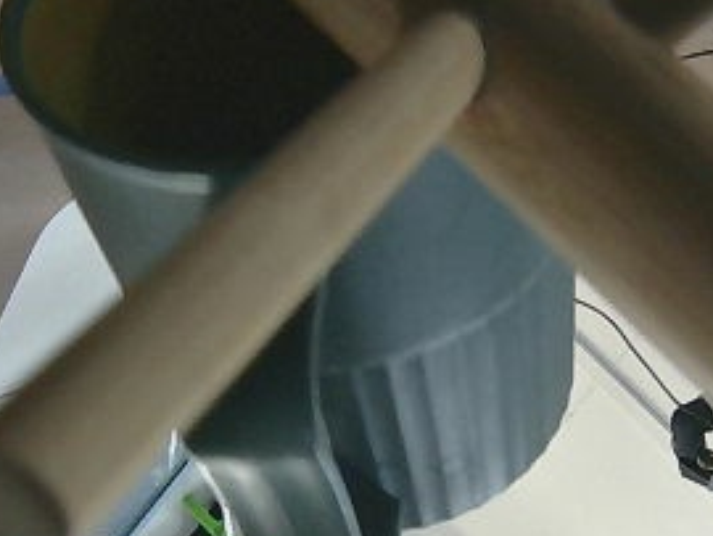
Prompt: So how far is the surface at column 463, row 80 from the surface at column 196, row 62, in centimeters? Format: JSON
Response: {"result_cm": 5.5}

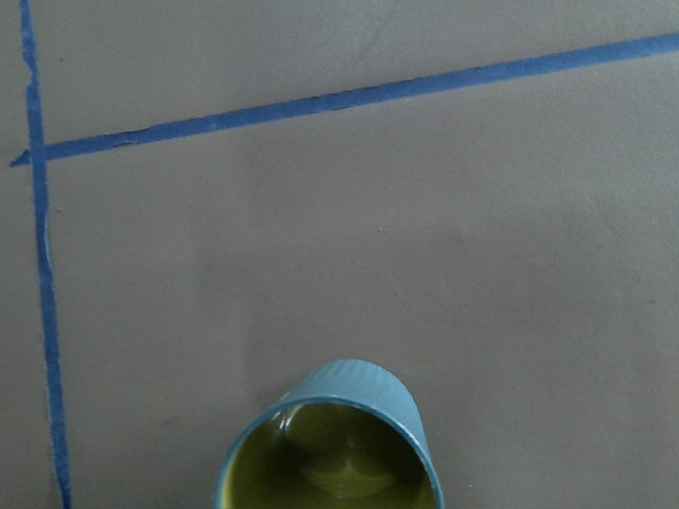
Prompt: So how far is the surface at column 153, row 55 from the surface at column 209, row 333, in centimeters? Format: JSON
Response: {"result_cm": 17.3}

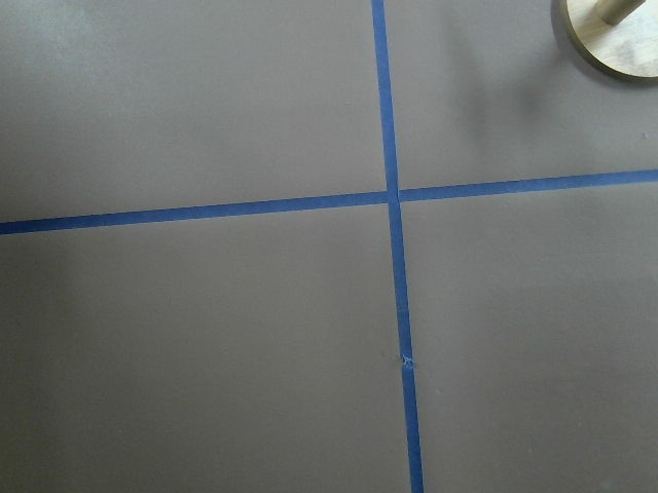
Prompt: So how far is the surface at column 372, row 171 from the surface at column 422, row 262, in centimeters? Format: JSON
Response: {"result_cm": 8.4}

